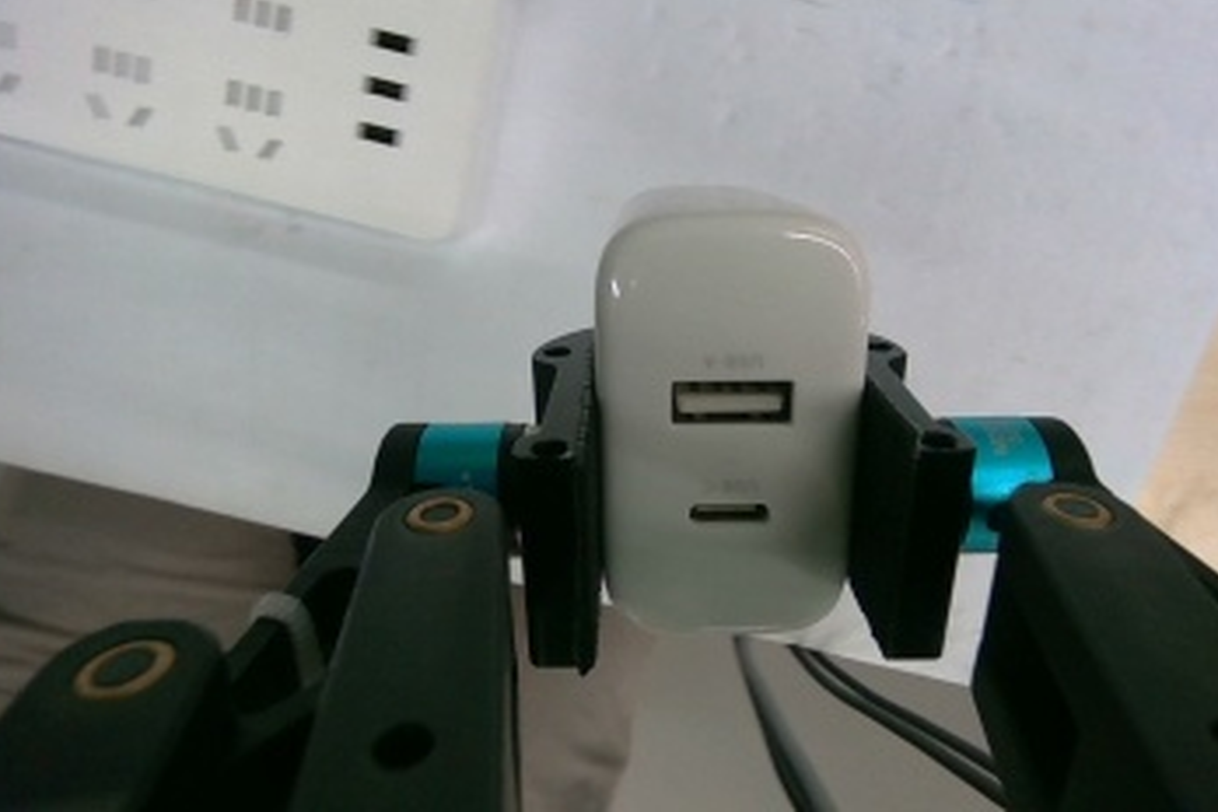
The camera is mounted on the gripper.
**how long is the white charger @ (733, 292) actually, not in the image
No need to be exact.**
0.06 m

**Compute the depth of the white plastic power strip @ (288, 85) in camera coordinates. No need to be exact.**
0.24 m

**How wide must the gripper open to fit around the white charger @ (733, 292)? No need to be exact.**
0.03 m

